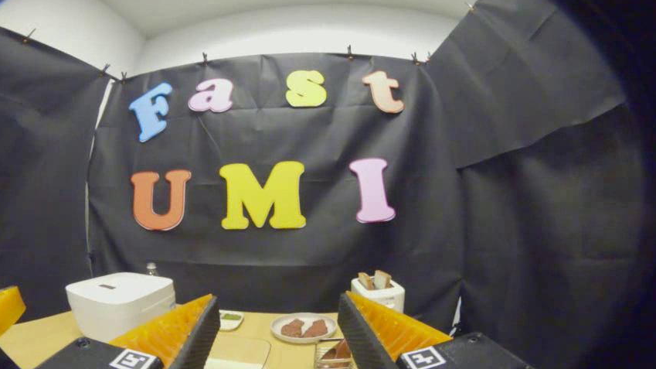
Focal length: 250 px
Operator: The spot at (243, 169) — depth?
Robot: I'd say 97.7 centimetres.
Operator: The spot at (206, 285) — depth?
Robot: I'd say 86.3 centimetres.
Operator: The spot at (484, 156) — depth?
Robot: I'd say 90.4 centimetres.
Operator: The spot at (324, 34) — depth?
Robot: I'd say 152.0 centimetres.
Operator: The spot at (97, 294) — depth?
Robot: I'd say 30.5 centimetres.
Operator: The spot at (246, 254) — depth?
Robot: I'd say 92.0 centimetres.
